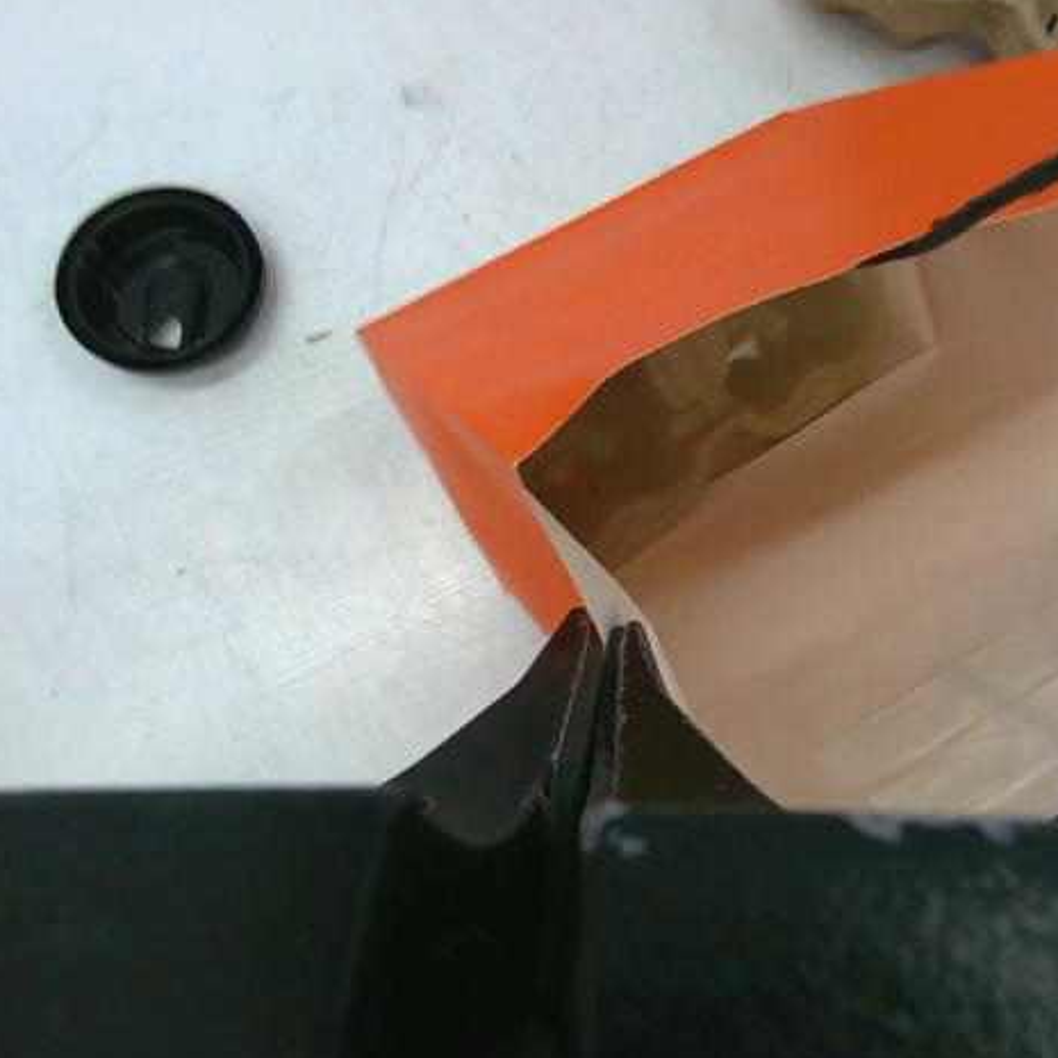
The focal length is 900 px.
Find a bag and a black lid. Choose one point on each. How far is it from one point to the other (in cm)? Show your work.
Bag: pixel (847, 426), depth ≈ 36.5 cm
Black lid: pixel (158, 278), depth ≈ 41.0 cm
Difference in the image plane ≈ 31.6 cm
Depth difference = 41.0 - 36.5 = 4.5 cm
Distance = √(difference in the image plane² + depth difference²) = √(31.6² + 4.5²) = 31.9 cm
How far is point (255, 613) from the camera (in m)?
0.399
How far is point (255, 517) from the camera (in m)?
0.405
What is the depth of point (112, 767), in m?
0.387
